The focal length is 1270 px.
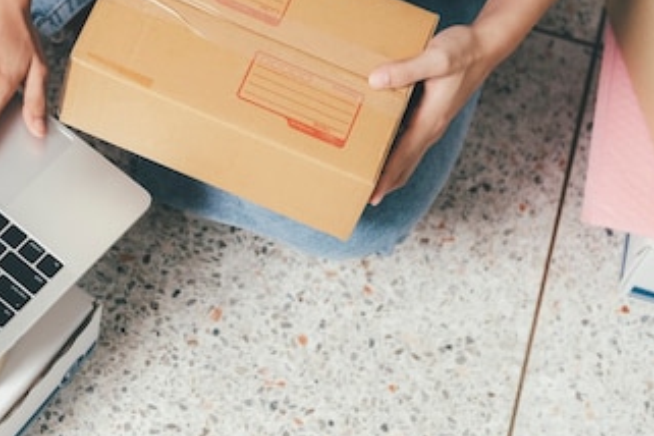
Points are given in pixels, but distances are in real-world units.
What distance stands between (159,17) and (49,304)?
24 centimetres

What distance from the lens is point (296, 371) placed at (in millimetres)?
1234

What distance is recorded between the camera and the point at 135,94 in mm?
856

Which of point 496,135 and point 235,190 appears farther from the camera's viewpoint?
point 496,135

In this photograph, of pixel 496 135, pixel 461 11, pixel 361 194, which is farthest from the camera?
pixel 496 135

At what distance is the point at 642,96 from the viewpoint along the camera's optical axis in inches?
48.2

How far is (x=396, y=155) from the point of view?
1.00 m

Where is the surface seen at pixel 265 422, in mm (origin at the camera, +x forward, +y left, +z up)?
(1209, 58, -192)

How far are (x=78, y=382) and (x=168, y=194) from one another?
195mm

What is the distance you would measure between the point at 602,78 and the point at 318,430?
17.3 inches

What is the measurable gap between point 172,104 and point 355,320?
47 cm

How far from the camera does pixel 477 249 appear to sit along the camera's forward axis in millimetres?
1317

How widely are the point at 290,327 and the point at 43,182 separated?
359mm

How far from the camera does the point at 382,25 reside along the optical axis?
0.90 m

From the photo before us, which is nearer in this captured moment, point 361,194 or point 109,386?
point 361,194

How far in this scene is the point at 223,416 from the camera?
1203mm

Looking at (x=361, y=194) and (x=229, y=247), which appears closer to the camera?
(x=361, y=194)

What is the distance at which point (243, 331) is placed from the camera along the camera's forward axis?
124 cm

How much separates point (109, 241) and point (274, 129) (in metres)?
0.20

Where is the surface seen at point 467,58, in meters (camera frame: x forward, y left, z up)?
(0.99, -0.11, 0.12)

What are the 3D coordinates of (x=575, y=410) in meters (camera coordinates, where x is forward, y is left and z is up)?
(1.27, -0.24, -0.18)

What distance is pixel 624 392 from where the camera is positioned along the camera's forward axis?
1.29m

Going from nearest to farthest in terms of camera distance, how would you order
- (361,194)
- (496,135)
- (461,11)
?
(361,194)
(461,11)
(496,135)
